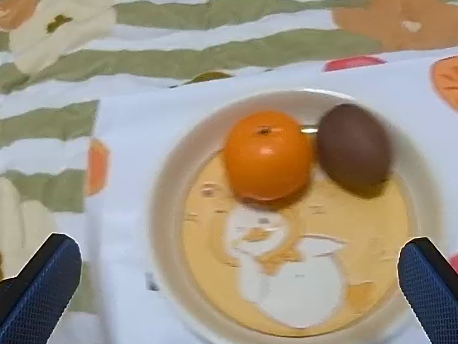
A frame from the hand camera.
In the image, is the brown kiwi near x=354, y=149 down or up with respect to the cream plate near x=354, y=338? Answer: Up
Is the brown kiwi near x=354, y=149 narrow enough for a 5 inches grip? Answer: Yes
